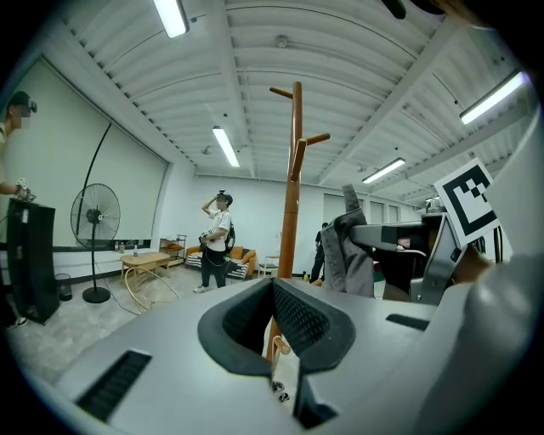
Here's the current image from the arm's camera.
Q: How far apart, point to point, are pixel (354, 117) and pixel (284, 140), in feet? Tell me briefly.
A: In the real scene, pixel (354, 117) and pixel (284, 140) are separated by 4.9 feet, point to point.
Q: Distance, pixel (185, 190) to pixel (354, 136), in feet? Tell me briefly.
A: Pixel (185, 190) and pixel (354, 136) sit about 17.0 feet from each other.
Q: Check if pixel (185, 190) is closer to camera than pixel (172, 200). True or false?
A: false
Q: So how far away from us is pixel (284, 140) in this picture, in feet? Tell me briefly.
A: Seen from the camera, pixel (284, 140) lies at a depth of 8.7 feet.
